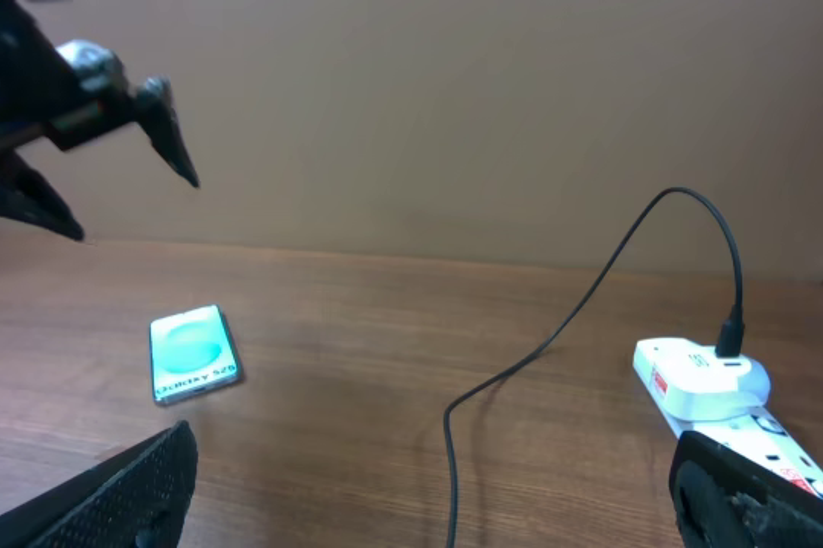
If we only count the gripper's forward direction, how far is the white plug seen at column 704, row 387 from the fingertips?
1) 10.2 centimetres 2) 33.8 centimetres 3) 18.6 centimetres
3) 18.6 centimetres
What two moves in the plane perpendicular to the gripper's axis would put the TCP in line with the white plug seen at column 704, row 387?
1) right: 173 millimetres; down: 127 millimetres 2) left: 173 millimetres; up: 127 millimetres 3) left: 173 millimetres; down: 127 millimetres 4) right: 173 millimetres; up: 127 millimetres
1) right: 173 millimetres; down: 127 millimetres
